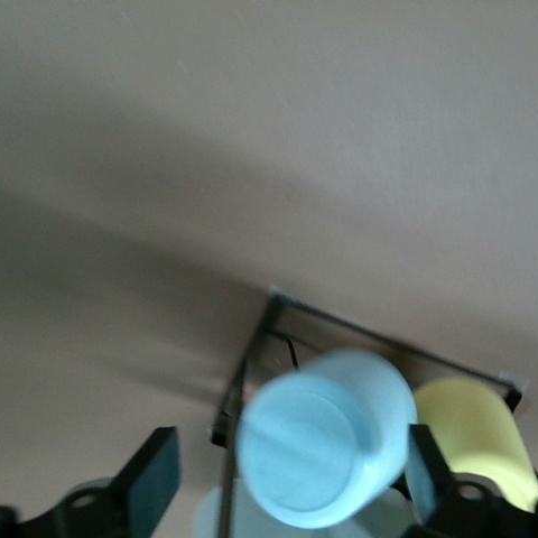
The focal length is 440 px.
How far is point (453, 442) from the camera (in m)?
0.241
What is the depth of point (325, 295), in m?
0.329
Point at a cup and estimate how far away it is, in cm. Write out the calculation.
Location: (322, 436)
Opposite edges: (295, 372), (362, 506)
Span in pixels = sqrt((362 - 295)^2 + (506 - 372)^2) = 150 px
Physical span ≈ 6.5 cm
Distance = focal length * physical span / span in pixels = 440 * 6.5 / 150 = 19.1 cm
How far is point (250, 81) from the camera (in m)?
0.278
